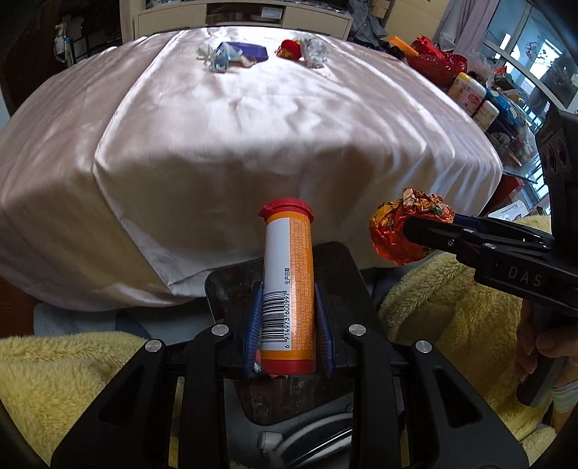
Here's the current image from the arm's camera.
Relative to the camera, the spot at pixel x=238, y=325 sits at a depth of 3 in.
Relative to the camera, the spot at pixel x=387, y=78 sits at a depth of 12 in.
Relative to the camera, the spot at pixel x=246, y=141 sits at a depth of 6 in.
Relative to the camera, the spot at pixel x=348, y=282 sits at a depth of 11 in.
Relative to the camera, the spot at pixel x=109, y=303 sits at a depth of 10 in.
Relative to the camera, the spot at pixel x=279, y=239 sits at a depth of 5 in.
